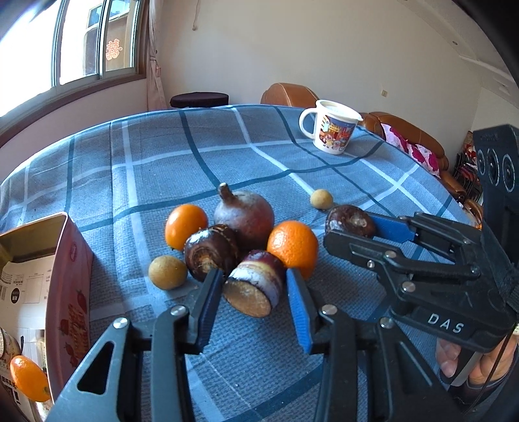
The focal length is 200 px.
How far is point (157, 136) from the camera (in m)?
0.27
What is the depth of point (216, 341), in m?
0.11
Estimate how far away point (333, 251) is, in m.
0.12
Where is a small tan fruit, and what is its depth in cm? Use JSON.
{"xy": [166, 271], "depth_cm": 12.5}
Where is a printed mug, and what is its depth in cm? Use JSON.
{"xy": [336, 120], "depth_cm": 31.7}
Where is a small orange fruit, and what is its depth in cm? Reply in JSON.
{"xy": [292, 241], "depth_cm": 13.1}
